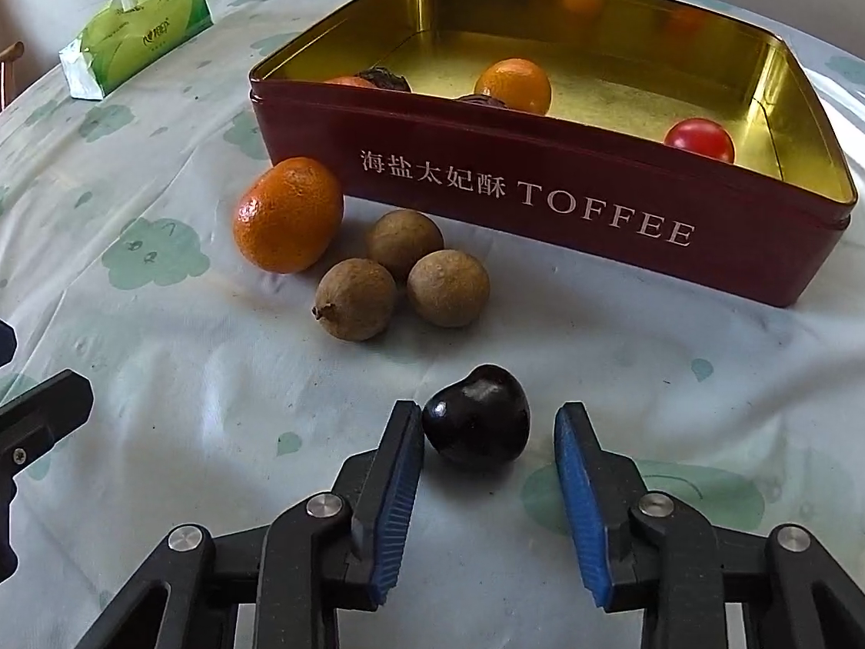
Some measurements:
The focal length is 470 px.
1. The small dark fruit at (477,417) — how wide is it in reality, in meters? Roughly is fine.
0.03 meters
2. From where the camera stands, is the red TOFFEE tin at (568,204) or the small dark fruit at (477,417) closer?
The small dark fruit
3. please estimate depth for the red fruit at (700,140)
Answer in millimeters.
176 millimeters
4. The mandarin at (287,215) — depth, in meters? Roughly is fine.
0.14 meters
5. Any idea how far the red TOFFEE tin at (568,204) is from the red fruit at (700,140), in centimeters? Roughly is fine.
7 centimeters
